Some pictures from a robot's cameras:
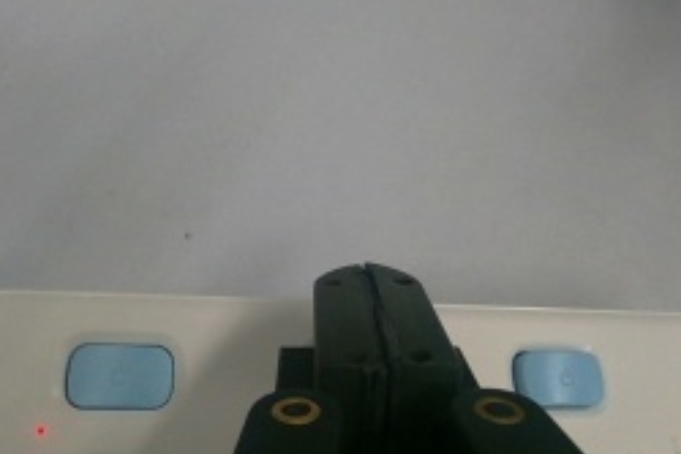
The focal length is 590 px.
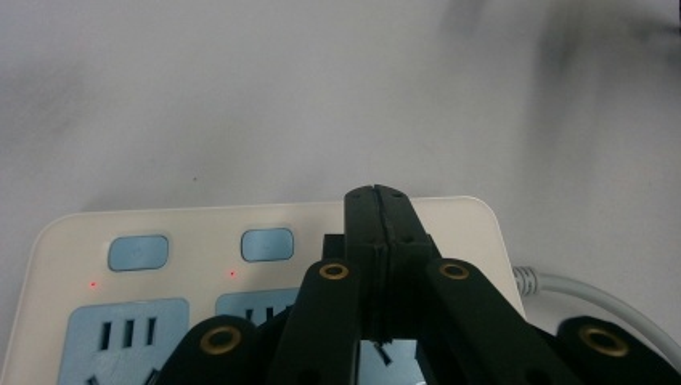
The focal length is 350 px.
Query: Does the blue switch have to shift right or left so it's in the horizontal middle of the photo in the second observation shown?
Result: right
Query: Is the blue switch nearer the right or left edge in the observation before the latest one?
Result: right
